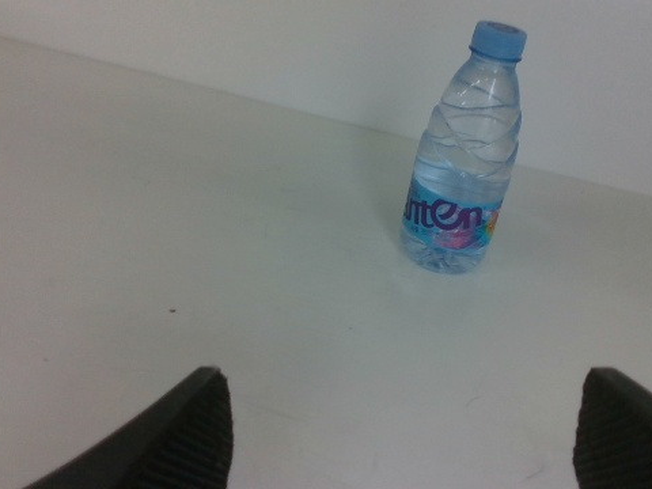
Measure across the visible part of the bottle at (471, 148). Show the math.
Physical size ≈ 6.1 cm
Opposite edges: (423, 136), (515, 159)
Apparent size = sqrt((515 - 423)^2 + (159 - 136)^2) = 95 px
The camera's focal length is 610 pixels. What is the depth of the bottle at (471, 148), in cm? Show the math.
Depth = focal length * physical size / apparent size = 610 * 6.1 / 95 = 39.2 cm
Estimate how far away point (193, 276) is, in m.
0.382
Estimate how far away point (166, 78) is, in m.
0.652
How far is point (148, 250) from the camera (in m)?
0.397
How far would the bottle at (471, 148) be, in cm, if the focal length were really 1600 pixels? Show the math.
Depth = focal length * physical size / apparent size = 1600 * 6.1 / 95 = 102.7 cm
